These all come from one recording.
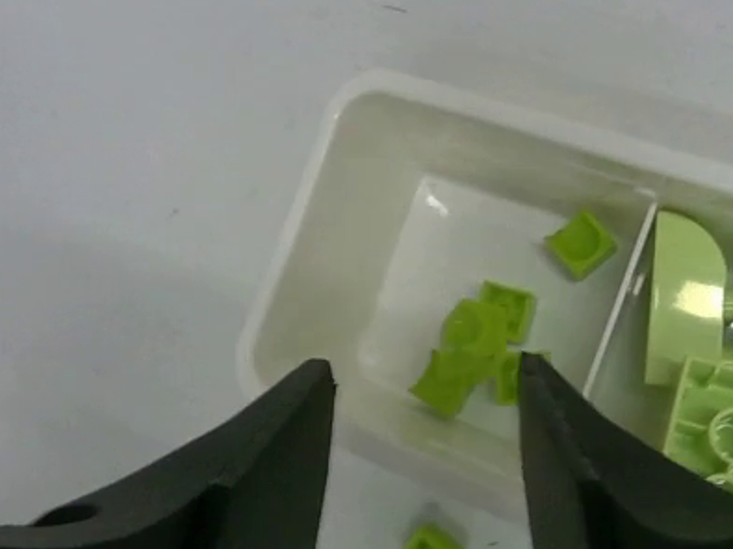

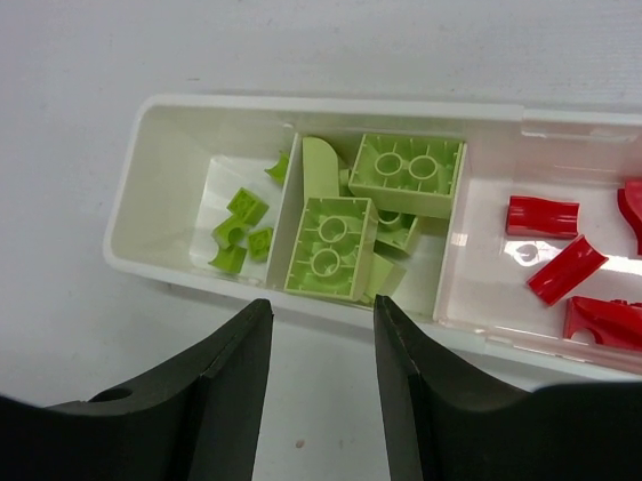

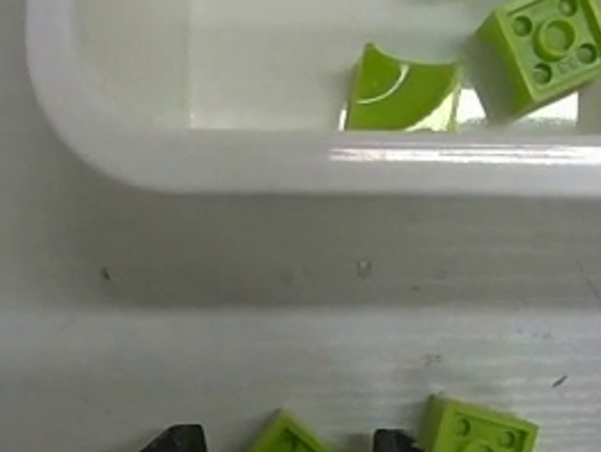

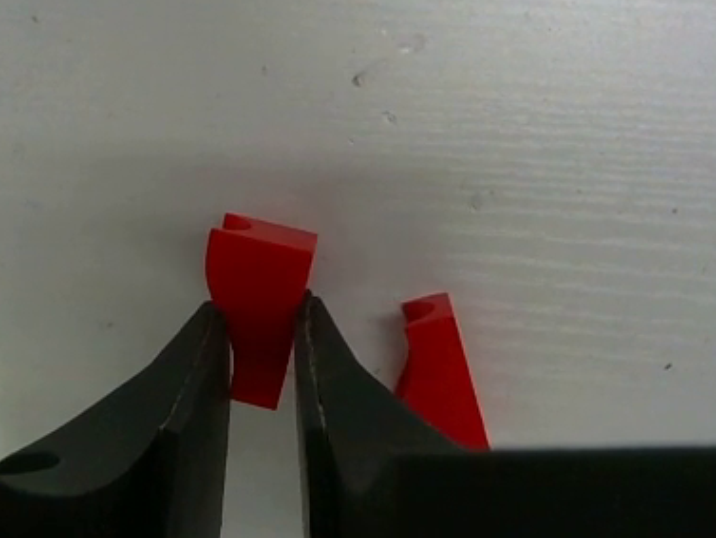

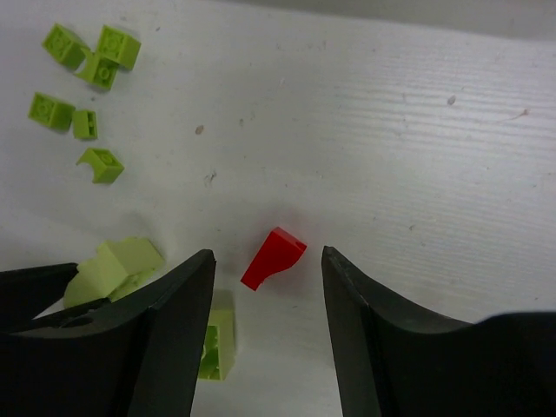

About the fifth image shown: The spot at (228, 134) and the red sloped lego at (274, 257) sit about 71mm from each other.
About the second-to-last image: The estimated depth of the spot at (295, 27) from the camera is 143mm.
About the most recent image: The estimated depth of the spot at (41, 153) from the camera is 211mm.
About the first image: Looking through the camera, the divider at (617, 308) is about 190mm away.
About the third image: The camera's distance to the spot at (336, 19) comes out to 155mm.
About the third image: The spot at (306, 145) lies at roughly 95mm from the camera.
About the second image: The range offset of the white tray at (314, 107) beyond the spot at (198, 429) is 143mm.
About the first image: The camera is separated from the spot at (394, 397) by 254mm.
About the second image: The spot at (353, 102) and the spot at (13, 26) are 382mm apart.
